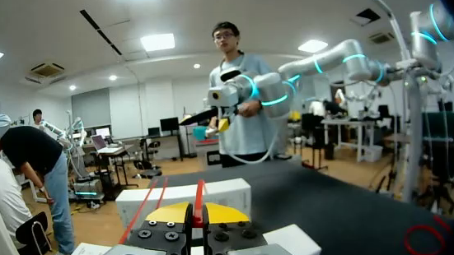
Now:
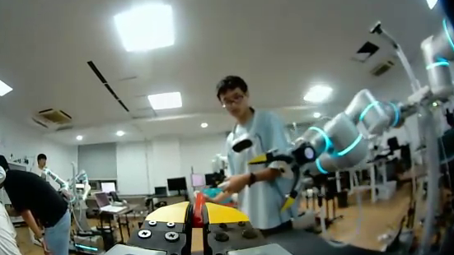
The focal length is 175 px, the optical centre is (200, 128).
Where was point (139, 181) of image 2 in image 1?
[133, 123]
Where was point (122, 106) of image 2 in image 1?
[115, 50]
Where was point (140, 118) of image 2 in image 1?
[133, 61]
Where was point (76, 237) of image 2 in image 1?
[75, 184]
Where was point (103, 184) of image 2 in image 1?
[98, 130]
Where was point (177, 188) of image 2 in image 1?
[170, 129]
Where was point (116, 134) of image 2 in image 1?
[109, 79]
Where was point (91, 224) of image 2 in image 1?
[89, 170]
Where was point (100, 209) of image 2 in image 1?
[97, 151]
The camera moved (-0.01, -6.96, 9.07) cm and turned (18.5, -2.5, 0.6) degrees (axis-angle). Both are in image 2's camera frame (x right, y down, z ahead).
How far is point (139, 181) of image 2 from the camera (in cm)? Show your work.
Same point in image 1: (133, 123)
Lens distortion: too large to triangulate
Depth by eye ≈ 448.7 cm
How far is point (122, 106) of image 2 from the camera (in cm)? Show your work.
Same point in image 1: (115, 50)
Lens distortion: too large to triangulate
Depth by eye ≈ 320.5 cm
